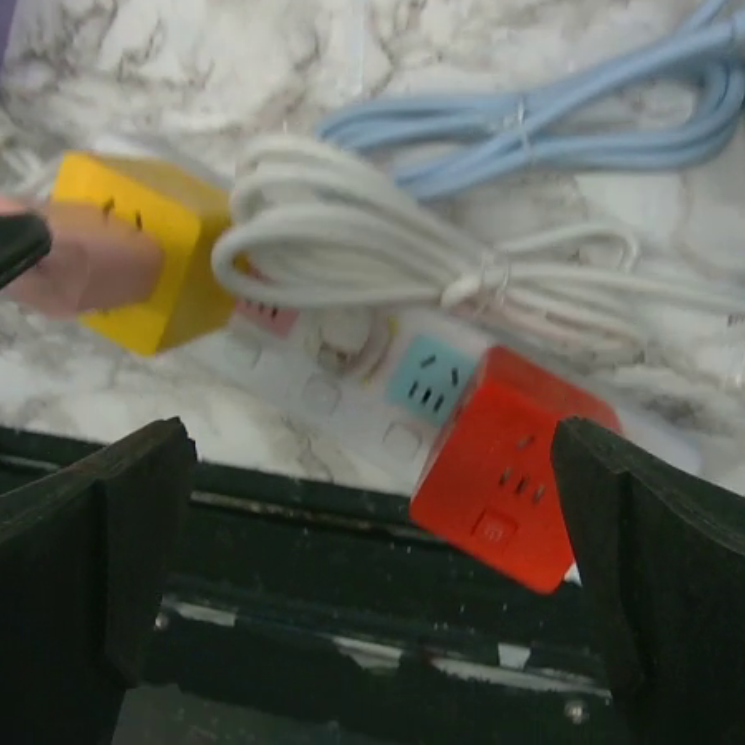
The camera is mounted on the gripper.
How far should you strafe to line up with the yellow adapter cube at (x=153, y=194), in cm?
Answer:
From here, 7.9 cm left.
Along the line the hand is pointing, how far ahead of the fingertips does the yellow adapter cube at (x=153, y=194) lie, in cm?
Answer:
Approximately 10.7 cm.
